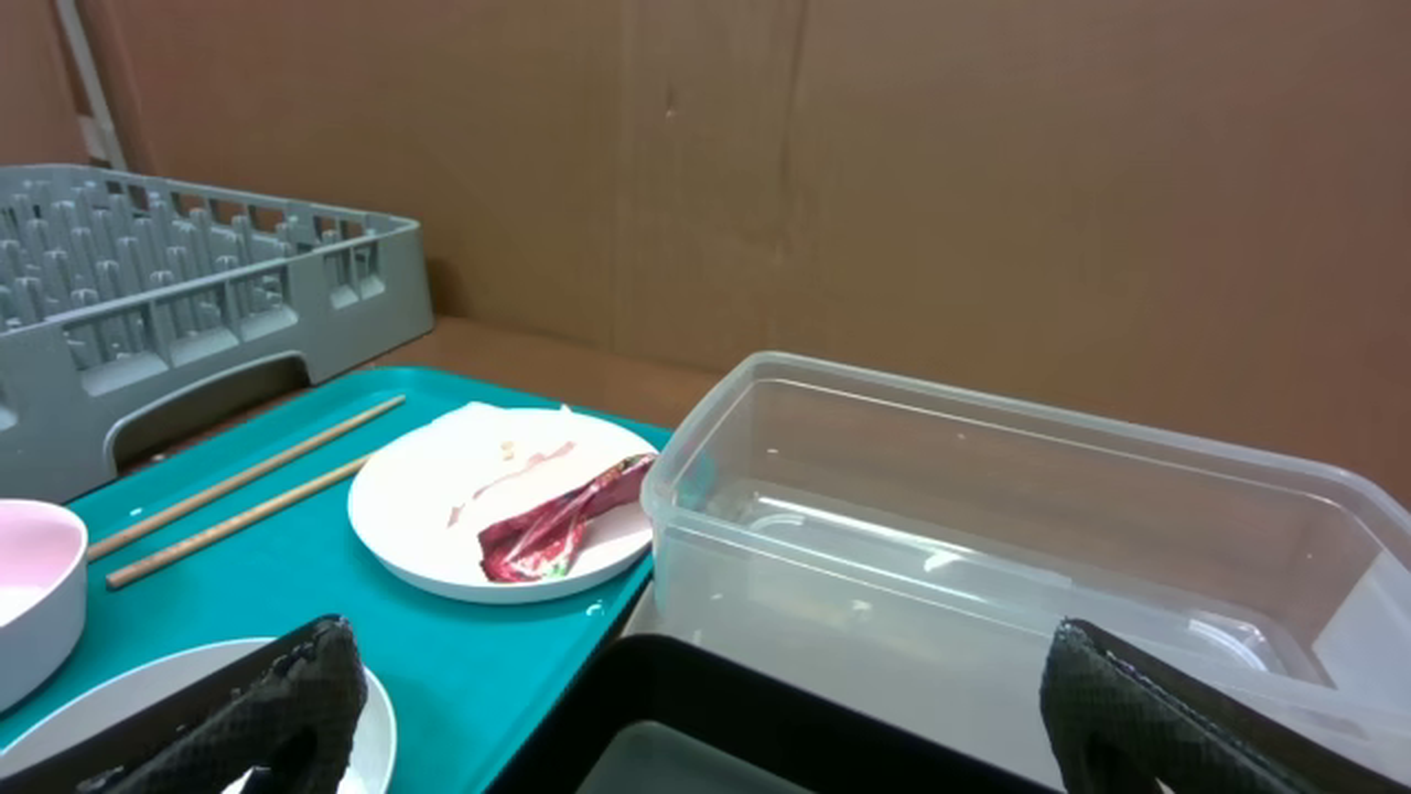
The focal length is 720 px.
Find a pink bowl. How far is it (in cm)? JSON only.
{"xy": [40, 530], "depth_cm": 31.3}
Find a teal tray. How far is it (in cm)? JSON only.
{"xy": [472, 662], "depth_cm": 32.4}
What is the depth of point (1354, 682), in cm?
31.3
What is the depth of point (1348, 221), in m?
0.46
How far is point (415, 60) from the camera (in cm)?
64.0
